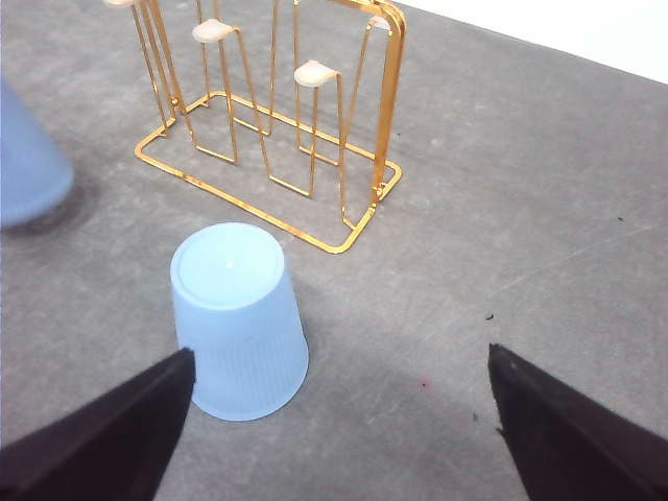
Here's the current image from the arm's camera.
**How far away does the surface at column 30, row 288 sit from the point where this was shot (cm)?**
The camera is 34.4 centimetres from the surface at column 30, row 288.

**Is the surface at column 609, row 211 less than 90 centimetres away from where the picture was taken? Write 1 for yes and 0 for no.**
1

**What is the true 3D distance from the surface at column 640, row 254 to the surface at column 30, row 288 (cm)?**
Approximately 48.8 centimetres.

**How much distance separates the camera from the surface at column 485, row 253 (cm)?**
Roughly 39.8 centimetres from the viewpoint.

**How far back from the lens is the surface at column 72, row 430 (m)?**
About 0.082 metres.

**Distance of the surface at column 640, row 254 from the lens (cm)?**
41.0 centimetres.

